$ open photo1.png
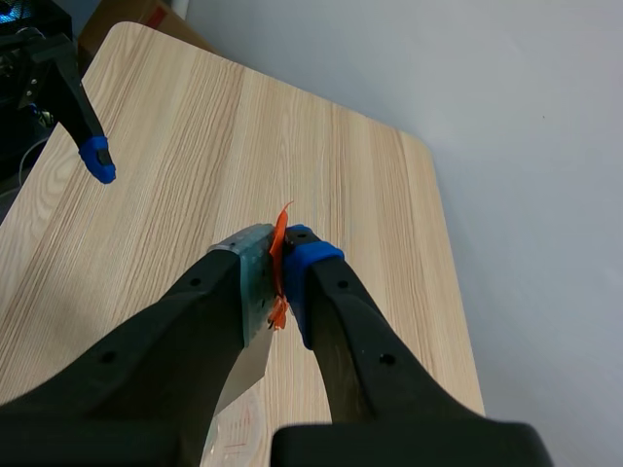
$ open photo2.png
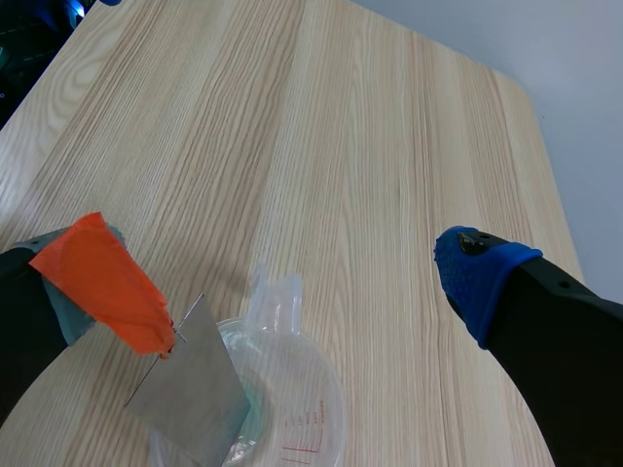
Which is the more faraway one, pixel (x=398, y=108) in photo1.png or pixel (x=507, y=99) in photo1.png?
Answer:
pixel (x=398, y=108) in photo1.png
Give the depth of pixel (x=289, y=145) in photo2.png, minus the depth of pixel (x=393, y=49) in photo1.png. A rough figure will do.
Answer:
-33 cm
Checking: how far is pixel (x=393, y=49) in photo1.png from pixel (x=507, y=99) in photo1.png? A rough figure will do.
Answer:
22 cm
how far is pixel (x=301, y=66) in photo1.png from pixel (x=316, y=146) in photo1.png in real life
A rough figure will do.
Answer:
31 cm
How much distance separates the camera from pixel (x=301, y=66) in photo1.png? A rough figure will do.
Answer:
84 cm
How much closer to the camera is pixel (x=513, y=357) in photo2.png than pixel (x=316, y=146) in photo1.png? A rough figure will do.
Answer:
54 cm
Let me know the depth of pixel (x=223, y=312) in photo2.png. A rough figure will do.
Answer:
28 cm
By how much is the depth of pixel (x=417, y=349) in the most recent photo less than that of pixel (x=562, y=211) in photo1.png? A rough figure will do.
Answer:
38 cm
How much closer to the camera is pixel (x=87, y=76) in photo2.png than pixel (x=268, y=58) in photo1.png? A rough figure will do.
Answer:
55 cm
